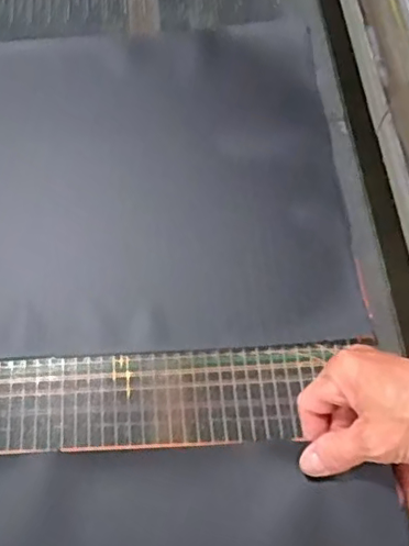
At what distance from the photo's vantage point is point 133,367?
47.8 centimetres

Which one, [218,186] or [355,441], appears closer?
[355,441]

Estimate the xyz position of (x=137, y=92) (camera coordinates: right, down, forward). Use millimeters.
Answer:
(-64, -176, 580)

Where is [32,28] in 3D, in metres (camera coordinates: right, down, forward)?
(-0.182, -0.261, 0.615)

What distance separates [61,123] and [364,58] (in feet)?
1.026

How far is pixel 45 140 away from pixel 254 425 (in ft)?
0.992

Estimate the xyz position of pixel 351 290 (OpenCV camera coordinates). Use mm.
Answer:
(114, 12, 501)

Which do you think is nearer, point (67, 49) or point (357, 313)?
point (357, 313)

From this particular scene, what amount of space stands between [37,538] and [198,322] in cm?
20.7

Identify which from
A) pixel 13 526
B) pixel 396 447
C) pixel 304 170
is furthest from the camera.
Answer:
pixel 304 170

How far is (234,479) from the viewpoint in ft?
1.672

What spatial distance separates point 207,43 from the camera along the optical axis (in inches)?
23.87

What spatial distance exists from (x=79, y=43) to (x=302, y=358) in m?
0.373

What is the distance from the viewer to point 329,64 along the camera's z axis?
583 millimetres

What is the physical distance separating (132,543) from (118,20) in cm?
48.7

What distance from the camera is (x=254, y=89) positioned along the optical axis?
58.3 cm

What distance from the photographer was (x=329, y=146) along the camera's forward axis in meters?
0.556

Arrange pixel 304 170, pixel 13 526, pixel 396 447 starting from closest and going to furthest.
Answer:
pixel 396 447
pixel 13 526
pixel 304 170

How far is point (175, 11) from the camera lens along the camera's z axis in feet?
2.031

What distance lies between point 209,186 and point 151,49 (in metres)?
0.165

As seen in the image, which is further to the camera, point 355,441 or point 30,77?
point 30,77

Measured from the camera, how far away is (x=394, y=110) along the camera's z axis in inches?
22.48

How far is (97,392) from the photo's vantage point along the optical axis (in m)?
0.470
